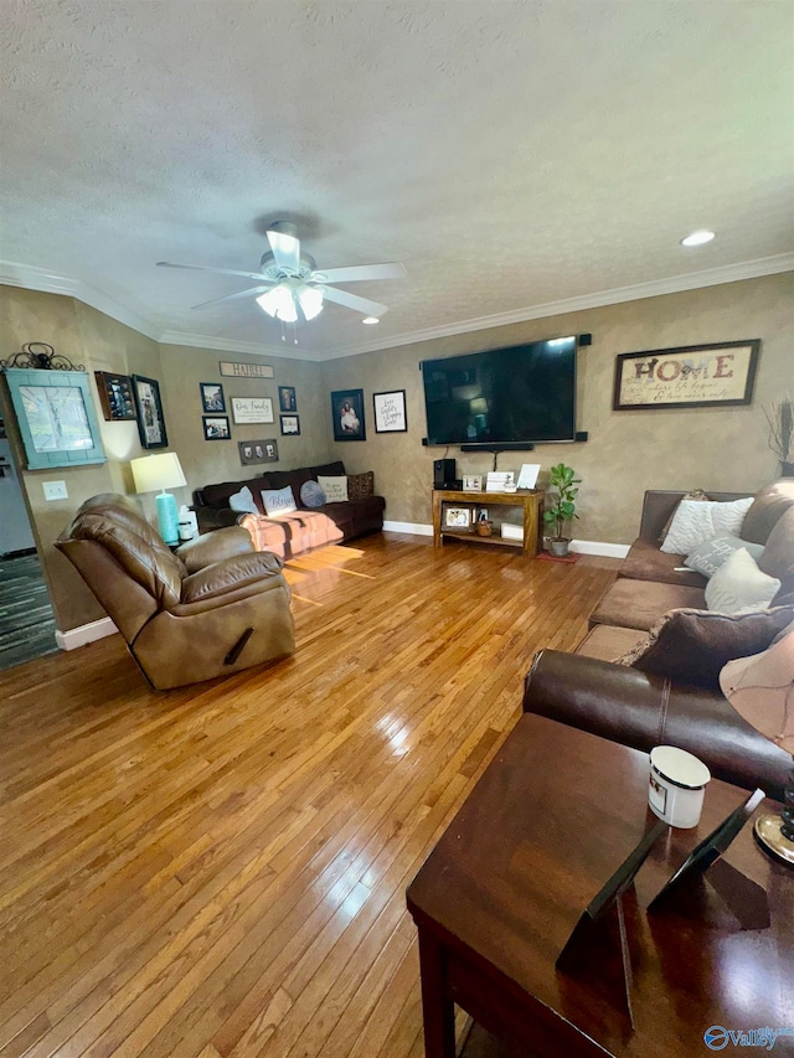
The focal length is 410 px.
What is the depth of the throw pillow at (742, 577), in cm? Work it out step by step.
Opposite edges: (754, 559), (709, 611)
True size: about 30.7 cm
Size in the image = sqrt((754 - 709)^2 + (611 - 559)^2) = 69 px
Depth = focal length * true size / size in the image = 410 * 30.7 / 69 = 182.4 cm
